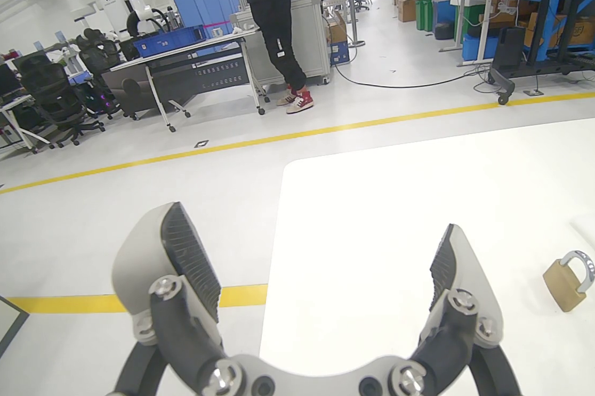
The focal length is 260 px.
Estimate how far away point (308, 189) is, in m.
0.449
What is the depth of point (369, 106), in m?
2.356
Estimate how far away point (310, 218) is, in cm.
40.0
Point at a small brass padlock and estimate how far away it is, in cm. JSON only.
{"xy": [565, 283], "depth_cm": 24.1}
